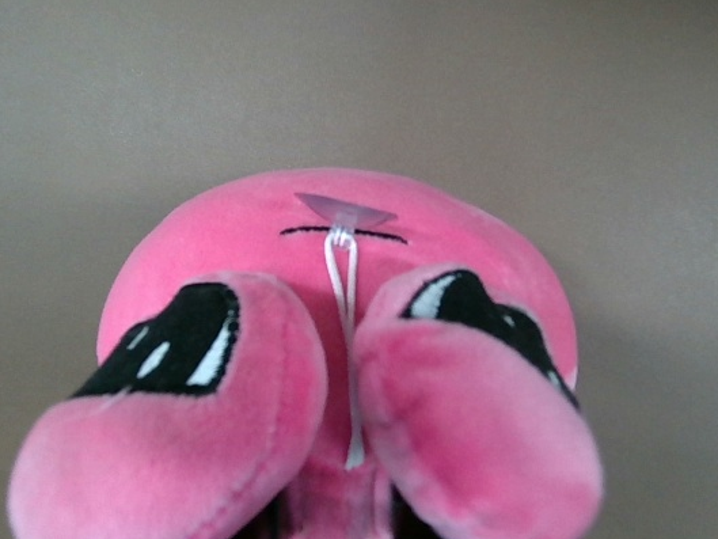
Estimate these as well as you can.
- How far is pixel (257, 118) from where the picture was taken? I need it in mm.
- 270 millimetres
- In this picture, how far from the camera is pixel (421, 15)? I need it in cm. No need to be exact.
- 26 centimetres
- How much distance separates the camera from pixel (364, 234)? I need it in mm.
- 136 millimetres
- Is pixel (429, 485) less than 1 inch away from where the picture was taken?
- nope
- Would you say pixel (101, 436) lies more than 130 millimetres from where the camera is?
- nope
